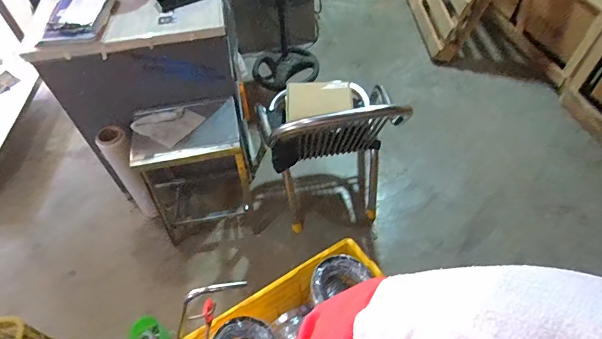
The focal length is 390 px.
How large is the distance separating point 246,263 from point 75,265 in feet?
2.269

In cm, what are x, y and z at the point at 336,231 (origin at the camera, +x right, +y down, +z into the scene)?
(15.9, 27.5, 173.7)

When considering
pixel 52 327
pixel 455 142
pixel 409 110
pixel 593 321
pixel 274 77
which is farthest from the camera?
pixel 274 77

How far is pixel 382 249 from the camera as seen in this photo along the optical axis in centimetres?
164.9

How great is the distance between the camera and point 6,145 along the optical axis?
6.541 feet

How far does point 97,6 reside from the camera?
4.284 ft

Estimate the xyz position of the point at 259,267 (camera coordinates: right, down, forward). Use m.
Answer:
(-0.176, 0.417, 1.666)

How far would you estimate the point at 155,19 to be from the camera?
1.311 meters

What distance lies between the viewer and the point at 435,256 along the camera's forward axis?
163.4 centimetres

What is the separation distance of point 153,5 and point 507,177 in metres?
1.637

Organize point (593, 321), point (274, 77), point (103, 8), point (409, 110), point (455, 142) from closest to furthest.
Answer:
point (593, 321), point (409, 110), point (103, 8), point (455, 142), point (274, 77)

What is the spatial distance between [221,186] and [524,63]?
1969mm

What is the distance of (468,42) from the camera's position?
2.322m

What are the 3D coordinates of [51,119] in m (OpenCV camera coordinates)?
(-1.403, -0.283, 2.195)

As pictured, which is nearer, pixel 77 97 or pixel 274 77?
pixel 77 97

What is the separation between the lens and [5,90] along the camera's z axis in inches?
83.40

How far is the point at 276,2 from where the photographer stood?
2058 mm

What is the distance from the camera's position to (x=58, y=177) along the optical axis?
1949mm

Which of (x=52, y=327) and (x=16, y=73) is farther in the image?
(x=16, y=73)

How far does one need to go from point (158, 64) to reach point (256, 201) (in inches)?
29.35

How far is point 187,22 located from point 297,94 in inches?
18.99

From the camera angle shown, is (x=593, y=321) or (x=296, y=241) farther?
(x=296, y=241)

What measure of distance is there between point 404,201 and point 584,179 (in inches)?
31.13
